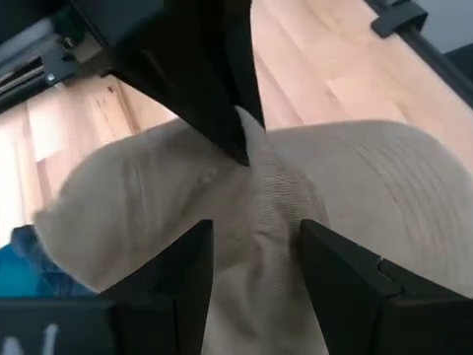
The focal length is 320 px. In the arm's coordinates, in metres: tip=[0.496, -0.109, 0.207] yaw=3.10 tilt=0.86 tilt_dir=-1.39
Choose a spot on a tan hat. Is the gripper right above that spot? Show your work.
Tan hat: pixel (366, 177)
Going straight down, the gripper lands at: (263, 244)
Offset right in the picture ≈ 0.045 m
Offset up in the picture ≈ 0.034 m
Picture right, in the arm's axes = (cos(yaw), sin(yaw)) = (cos(3.10), sin(3.10)) = (-0.999, 0.042)
Picture up, in the arm's axes = (-sin(yaw), cos(yaw)) = (-0.042, -0.999)
Move = offset right × picture right + offset up × picture up = 0.045 × (-0.999, 0.042) + 0.034 × (-0.042, -0.999) = (-0.046, -0.032) m
New position = tip + move = (0.496, -0.109) + (-0.046, -0.032) = (0.450, -0.141) m
Length of the move = √((-0.046)² + (-0.032)²) = 0.056 m
Lined up (within 0.02 m)? 0.056 ≥ 0.02, so no
